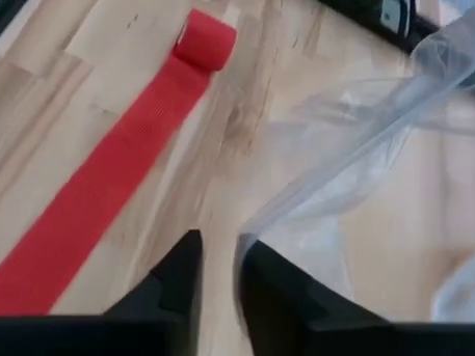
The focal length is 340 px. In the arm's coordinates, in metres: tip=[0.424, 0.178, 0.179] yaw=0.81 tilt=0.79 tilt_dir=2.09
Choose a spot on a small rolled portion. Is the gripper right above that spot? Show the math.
Small rolled portion: pixel (205, 38)
Going straight down, the gripper lands at: (139, 294)
Offset right in the picture ≈ 0.043 m
Offset up in the picture ≈ 0.235 m
Picture right, in the arm's axes = (cos(yaw), sin(yaw)) = (cos(0.81), sin(0.81)) = (0.689, 0.724)
Picture up, in the arm's axes = (-sin(yaw), cos(yaw)) = (-0.724, 0.689)
Move = offset right * picture right + offset up * picture up = 0.043 * (0.689, 0.724) + 0.235 * (-0.724, 0.689) = (-0.141, 0.193) m
New position = tip + move = (0.424, 0.178) + (-0.141, 0.193) = (0.283, 0.371) m
Length of the move = sqrt((-0.141)^2 + 0.193^2) = 0.239 m
Lined up (within 0.02 m)? 0.239 >= 0.02, so no
